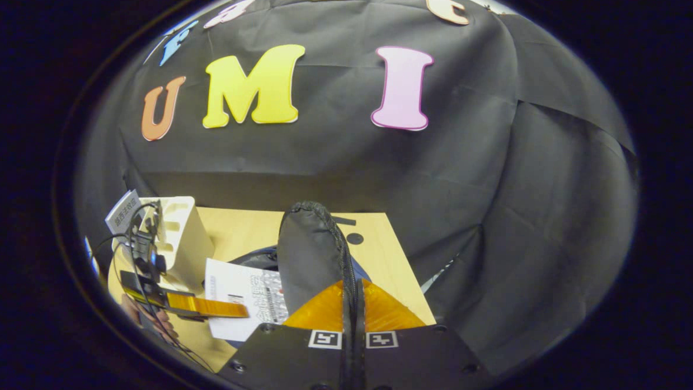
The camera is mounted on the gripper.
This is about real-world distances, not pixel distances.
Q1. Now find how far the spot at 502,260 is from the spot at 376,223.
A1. 22.0 in.

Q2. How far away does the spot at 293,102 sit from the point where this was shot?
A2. 19.7 in.

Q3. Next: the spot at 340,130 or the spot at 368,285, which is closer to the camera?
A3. The spot at 368,285.

